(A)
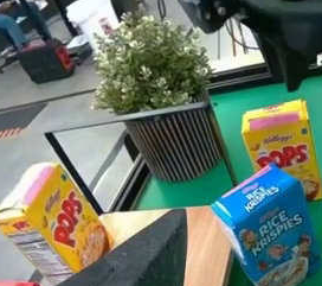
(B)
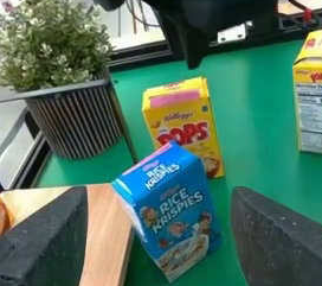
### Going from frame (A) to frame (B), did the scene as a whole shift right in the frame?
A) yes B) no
B) no

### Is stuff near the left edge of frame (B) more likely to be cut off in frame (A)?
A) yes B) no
B) no

